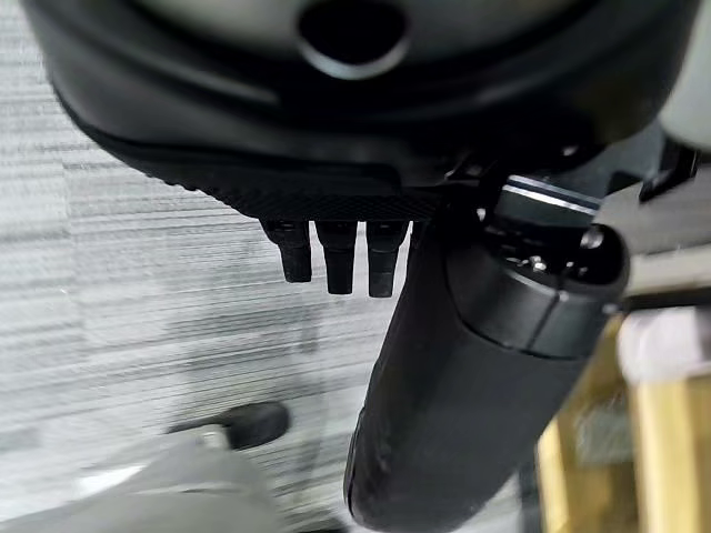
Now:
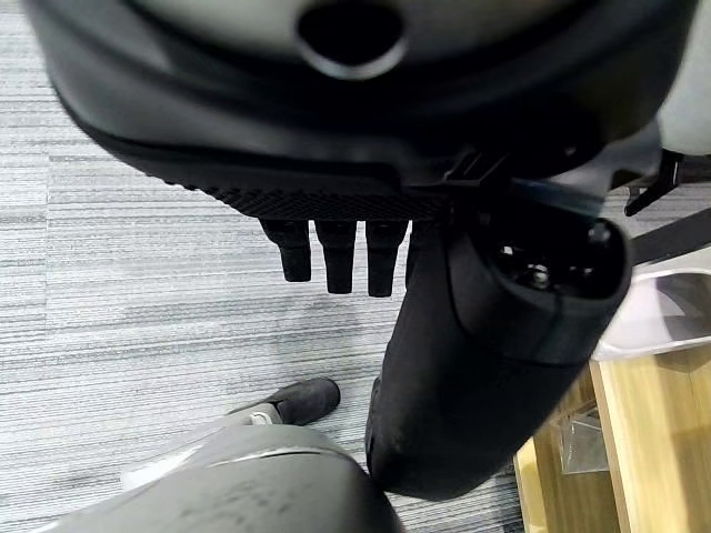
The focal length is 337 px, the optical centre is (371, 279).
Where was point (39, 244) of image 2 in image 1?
[66, 262]
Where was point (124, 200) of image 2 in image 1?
[152, 211]
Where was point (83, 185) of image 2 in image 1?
[105, 195]
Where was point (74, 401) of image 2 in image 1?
[123, 419]
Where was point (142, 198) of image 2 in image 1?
[170, 207]
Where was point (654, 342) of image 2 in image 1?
[691, 370]
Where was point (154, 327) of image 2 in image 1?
[197, 340]
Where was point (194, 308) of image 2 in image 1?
[235, 320]
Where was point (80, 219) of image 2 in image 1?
[107, 233]
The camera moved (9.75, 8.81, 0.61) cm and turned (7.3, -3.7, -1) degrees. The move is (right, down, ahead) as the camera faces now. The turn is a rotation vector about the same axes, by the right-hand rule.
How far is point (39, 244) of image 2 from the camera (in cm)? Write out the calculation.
Same point in image 1: (66, 262)
Lens distortion: small
With the camera's turn undone = (66, 262) rotated by (-7.3, 3.7, 1) degrees = (103, 300)
Parallax in x = 103 − 39 = 64 px
Pixels from centre = 103 − 371 = -268 px
Depth = (focal length × move right − pixels from centre × move ahead) ÷ parallax = (337 × 9.75 − (-268) × 0.61) ÷ 64 = (3285.75 − (-163.48)) ÷ 64 = 3449.23 ÷ 64 = 53.9 cm
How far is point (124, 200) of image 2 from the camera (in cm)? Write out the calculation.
Same point in image 1: (152, 211)
Lens distortion: small
With the camera's turn undone = (152, 211) rotated by (-7.3, 3.7, 1) degrees = (186, 253)
Parallax in x = 186 − 124 = 62 px
Pixels from centre = 186 − 371 = -185 px
Depth = (focal length × move right − pixels from centre × move ahead) ÷ parallax = (337 × 9.75 − (-185) × 0.61) ÷ 62 = (3285.75 − (-112.85)) ÷ 62 = 3398.6 ÷ 62 = 54.8 cm
